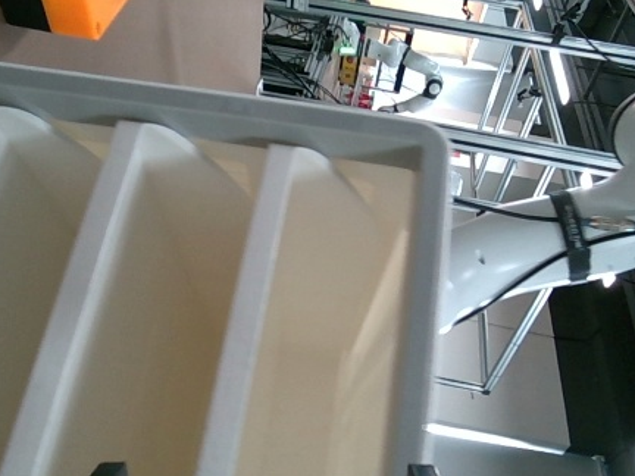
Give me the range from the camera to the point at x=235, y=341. 21 cm
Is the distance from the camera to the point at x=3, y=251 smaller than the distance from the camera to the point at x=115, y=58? yep
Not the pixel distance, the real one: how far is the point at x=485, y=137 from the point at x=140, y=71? 90 cm
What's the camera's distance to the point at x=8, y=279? 26 cm
